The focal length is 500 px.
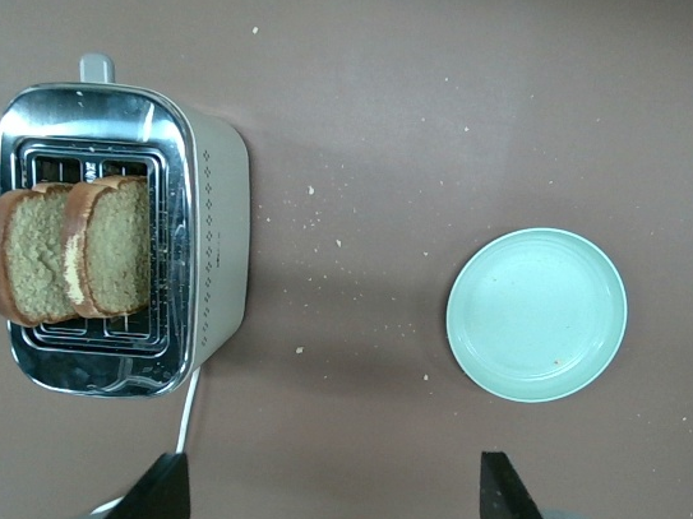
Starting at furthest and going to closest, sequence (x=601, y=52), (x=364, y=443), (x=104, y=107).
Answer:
1. (x=364, y=443)
2. (x=601, y=52)
3. (x=104, y=107)

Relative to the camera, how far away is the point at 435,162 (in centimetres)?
54.2

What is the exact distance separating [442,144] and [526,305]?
8.04 inches

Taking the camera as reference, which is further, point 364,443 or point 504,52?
point 364,443

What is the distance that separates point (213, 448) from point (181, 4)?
0.51 m

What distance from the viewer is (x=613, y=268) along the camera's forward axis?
523 millimetres

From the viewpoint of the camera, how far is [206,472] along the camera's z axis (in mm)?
612

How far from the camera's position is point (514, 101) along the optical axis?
528 millimetres

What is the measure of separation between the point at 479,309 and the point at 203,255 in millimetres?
311

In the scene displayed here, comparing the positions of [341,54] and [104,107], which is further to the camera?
[341,54]

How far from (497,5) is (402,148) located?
17.5 centimetres

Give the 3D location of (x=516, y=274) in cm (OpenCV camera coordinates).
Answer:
(19.1, 1.7, 54.8)

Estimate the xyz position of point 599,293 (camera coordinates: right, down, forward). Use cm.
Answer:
(28.4, 3.9, 54.1)

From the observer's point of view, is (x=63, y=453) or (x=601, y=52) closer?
(x=601, y=52)

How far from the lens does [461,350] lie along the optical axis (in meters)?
0.55

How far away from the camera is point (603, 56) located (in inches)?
20.29

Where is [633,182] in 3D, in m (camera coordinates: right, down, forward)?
(0.316, -0.084, 0.531)

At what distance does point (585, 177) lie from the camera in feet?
1.75

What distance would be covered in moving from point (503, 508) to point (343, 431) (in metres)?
0.50

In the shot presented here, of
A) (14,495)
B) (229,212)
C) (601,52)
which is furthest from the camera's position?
(14,495)

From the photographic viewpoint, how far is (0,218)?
1.139 feet

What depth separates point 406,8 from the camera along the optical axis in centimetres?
52.3

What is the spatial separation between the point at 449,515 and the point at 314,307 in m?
0.31
